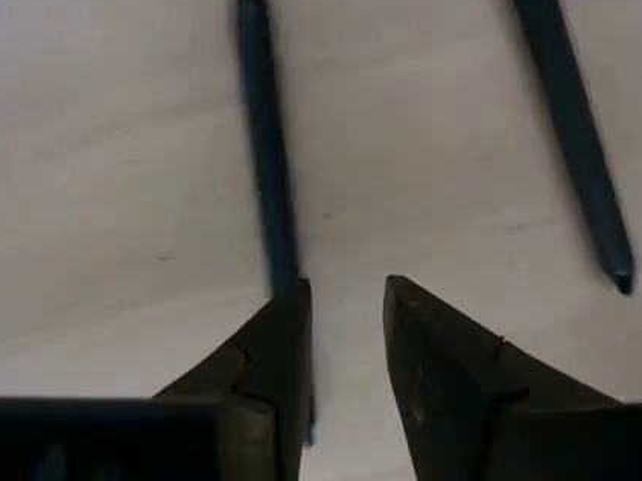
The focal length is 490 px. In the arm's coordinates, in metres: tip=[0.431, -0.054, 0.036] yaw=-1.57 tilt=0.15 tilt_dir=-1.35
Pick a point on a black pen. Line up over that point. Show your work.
Black pen: at (548, 49)
Going straight down, the gripper lands at: (304, 232)
Offset right in the picture ≈ 0.064 m
Offset up in the picture ≈ 0.052 m
Picture right, in the arm's axes = (cos(yaw), sin(yaw)) = (cos(-1.57), sin(-1.57)) = (0.001, -1.000)
Picture up, in the arm's axes = (-sin(yaw), cos(yaw)) = (1.000, 0.001)
Move = offset right × picture right + offset up × picture up = 0.064 × (0.001, -1.000) + 0.052 × (1.000, 0.001) = (0.052, -0.064) m
New position = tip + move = (0.431, -0.054) + (0.052, -0.064) = (0.483, -0.118) m
Distance to move = √(0.052² + (-0.064)²) = 0.082 m
Lined up already (within 0.02 m)? 0.082 ≥ 0.02, so no
